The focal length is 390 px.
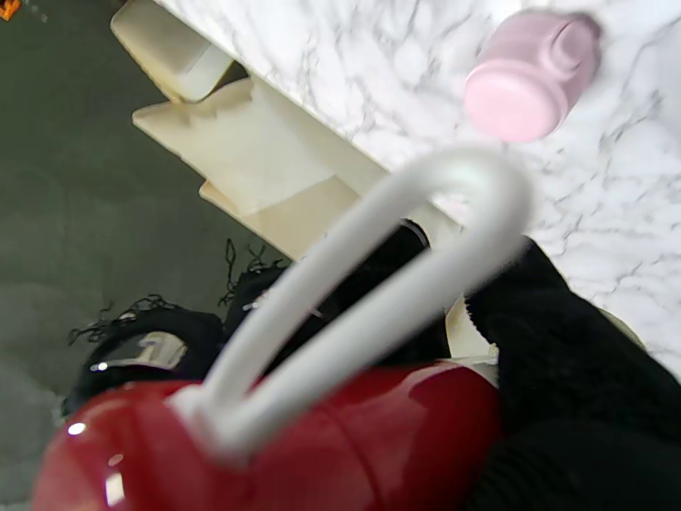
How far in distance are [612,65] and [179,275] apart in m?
0.507

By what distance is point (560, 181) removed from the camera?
335 mm

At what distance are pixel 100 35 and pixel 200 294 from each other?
1.175 ft

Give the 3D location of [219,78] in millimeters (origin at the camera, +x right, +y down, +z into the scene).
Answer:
(-165, -240, 524)

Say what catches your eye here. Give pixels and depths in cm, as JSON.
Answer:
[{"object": "lid", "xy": [526, 79], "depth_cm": 21.1}]

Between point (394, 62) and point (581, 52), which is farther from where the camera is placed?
point (394, 62)

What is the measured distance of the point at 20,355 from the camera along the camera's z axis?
1.540 feet

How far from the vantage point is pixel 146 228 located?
0.517 meters

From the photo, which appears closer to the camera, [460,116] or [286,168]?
[460,116]

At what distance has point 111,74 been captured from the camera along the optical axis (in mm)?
492

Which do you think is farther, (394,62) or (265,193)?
(265,193)

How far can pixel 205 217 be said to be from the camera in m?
0.542

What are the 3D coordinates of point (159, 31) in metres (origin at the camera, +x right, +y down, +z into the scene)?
(-0.231, -0.286, 0.490)

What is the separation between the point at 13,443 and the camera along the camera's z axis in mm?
465

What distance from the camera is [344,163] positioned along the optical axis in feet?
1.946

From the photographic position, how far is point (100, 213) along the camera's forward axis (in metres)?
0.496

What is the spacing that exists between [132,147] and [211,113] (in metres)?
0.114

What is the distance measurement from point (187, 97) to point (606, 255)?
528mm
